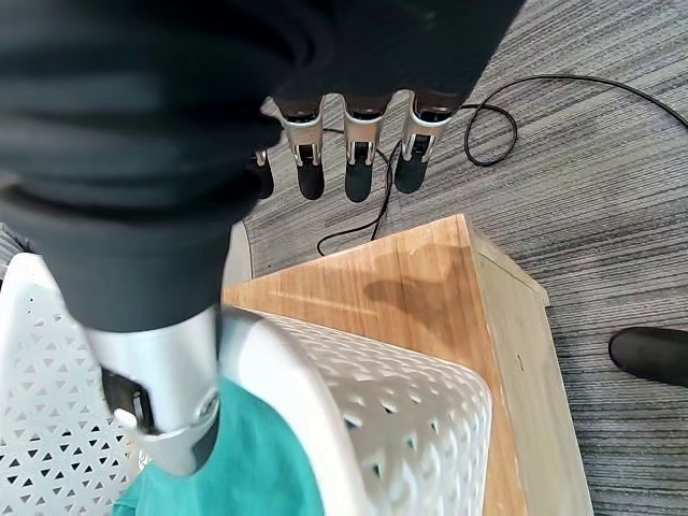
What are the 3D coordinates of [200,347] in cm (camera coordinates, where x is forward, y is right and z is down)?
(7.8, -2.9, 1.7)

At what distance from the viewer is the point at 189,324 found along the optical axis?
7.5cm

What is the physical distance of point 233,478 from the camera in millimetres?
140

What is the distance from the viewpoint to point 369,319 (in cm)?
26.0

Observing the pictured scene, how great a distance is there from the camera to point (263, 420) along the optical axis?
0.454ft

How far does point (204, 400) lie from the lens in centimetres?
8.1

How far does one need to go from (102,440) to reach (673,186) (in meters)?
0.746

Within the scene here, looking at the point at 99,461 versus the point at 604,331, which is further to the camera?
the point at 604,331

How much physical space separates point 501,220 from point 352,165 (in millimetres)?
527

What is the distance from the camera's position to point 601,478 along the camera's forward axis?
1.594ft

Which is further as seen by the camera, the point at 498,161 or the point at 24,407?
the point at 498,161

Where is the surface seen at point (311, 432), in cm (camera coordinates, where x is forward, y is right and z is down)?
(8.5, -0.4, 4.0)

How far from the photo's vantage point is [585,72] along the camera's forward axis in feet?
1.864

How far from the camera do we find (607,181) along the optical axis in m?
0.530

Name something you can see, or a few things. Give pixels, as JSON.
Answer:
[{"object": "teal cloth", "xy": [248, 477]}]

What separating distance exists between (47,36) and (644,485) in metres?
0.707

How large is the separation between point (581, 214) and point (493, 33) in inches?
23.85
